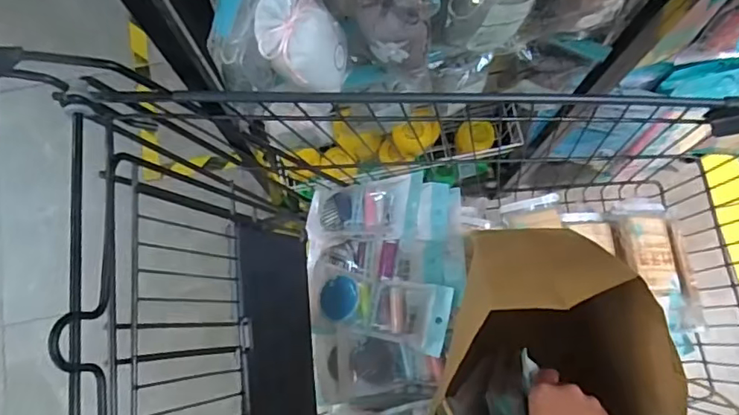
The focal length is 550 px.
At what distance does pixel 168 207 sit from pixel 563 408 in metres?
0.441

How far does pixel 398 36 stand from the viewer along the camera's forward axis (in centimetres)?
53.6

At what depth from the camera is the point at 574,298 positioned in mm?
451

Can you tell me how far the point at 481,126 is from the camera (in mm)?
999

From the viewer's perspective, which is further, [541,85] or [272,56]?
[541,85]

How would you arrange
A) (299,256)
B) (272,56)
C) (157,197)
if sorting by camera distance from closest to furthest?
(272,56)
(157,197)
(299,256)

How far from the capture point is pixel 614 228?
0.780 metres

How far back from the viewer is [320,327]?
77.2 cm

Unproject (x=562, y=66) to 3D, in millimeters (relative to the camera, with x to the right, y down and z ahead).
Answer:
(246, -180, 699)

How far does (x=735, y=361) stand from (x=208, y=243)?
705 mm

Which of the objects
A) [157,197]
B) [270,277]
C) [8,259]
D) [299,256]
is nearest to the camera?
[157,197]

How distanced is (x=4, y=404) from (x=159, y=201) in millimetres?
973

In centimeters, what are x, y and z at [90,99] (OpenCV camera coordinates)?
(-24.6, -9.6, 48.5)

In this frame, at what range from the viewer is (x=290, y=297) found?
0.716m

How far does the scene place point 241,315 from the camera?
64.5 cm

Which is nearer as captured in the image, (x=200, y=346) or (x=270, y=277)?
(x=200, y=346)

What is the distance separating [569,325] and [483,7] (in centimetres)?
34.5

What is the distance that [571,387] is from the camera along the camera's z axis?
0.488 meters

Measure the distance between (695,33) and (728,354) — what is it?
44.7cm

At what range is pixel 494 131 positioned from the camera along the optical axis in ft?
3.284

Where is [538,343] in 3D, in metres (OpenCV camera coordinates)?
(0.184, 0.148, 0.600)

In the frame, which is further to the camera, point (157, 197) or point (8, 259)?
point (8, 259)

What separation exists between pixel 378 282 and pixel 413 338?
0.090m
